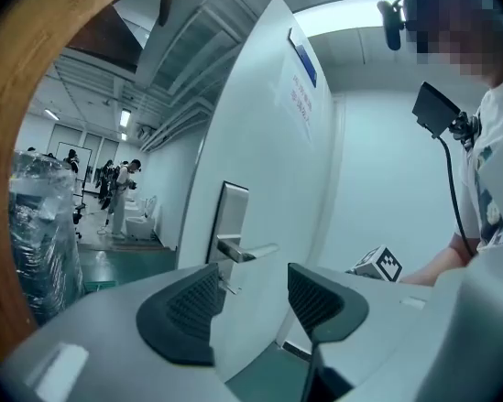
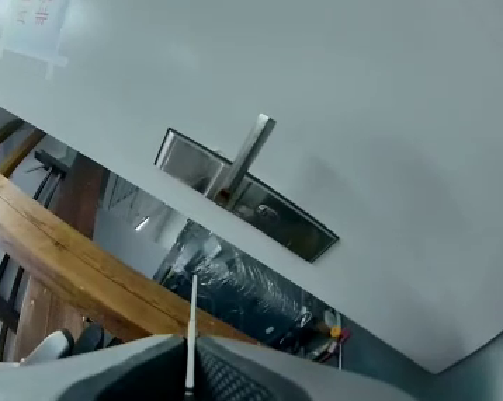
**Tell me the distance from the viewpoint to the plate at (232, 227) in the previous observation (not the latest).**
27.3 centimetres

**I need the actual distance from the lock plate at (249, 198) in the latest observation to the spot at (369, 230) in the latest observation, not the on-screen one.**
21.0 centimetres

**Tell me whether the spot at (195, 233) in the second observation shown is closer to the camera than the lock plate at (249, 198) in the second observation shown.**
No

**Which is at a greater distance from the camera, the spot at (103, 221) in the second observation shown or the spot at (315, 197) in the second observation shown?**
The spot at (103, 221) in the second observation shown

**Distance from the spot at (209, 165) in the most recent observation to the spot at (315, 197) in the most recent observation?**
17.0 centimetres

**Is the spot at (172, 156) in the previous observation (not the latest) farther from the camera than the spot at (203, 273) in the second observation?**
Yes

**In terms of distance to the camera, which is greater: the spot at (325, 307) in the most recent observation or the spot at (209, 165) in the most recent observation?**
The spot at (325, 307) in the most recent observation

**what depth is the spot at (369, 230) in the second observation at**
35.6 centimetres

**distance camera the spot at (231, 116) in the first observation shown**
23.5 centimetres

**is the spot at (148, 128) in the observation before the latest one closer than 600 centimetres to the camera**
Yes

